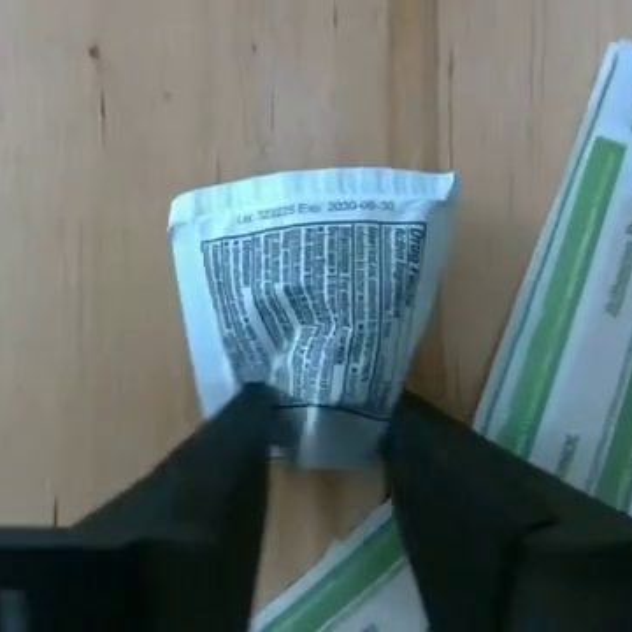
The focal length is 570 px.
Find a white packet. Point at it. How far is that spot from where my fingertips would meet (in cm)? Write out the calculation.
Where the fingertips would meet: pixel (335, 420), depth ~ 11.0 cm
White packet: pixel (313, 299), depth ~ 8.2 cm
Ahead = object depth - fingertip depth = 8.2 - 11.0 = -2.8 cm
Right of the fingertips ~ -0.6 cm
Down from the fingertips ~ -2.2 cm
Total distance = sqrt(ahead**2 + right**2 + down**2) = sqrt((-2.8)**2 + (-0.6)**2 + (-2.2)**2) = 3.6 cm
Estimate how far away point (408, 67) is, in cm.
9.5
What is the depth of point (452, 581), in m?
0.075
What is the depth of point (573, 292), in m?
0.094
